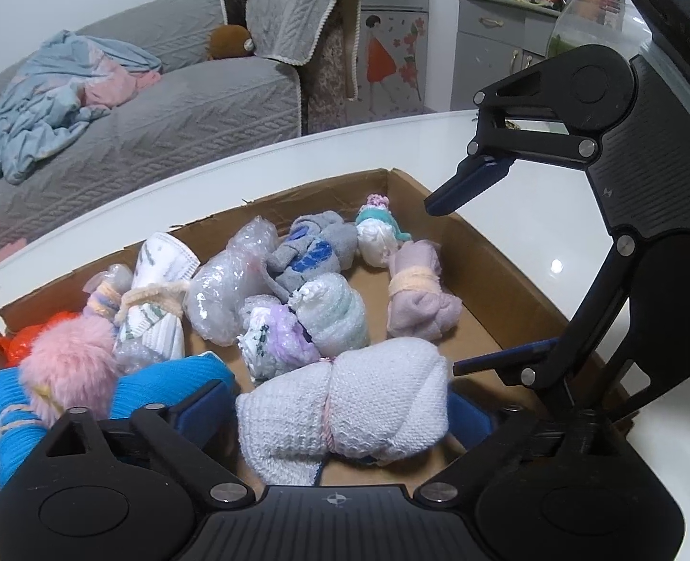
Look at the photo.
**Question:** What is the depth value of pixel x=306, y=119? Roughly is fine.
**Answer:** 1082 mm

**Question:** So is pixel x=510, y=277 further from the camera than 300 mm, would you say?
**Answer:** no

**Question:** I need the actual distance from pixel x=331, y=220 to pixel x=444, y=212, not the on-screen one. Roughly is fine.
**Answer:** 76 mm

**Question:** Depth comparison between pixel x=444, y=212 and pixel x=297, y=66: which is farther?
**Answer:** pixel x=297, y=66

